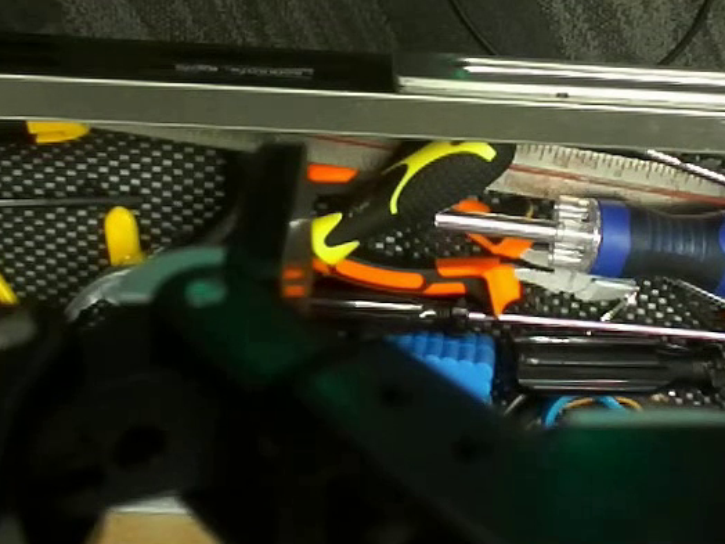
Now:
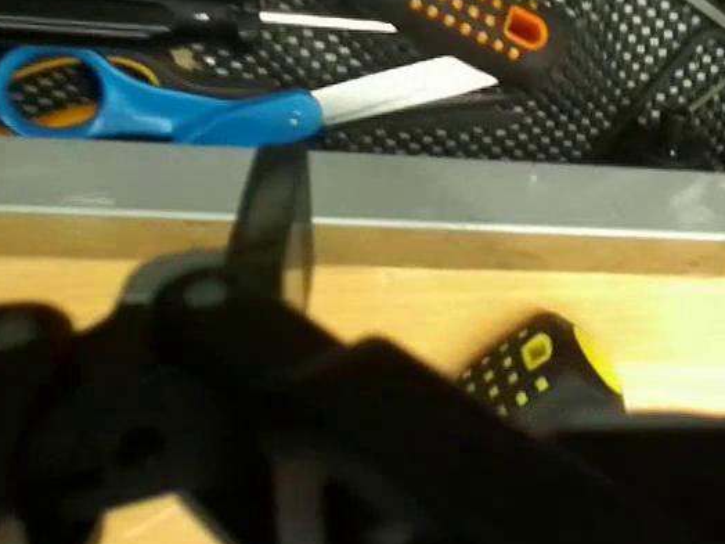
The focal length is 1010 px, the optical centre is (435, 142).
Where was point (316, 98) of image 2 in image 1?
out of view
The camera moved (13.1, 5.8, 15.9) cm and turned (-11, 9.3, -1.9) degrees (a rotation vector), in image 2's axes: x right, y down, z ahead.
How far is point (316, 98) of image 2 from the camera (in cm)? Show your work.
Same point in image 1: out of view, so can't triangulate
Depth ≈ 34.8 cm
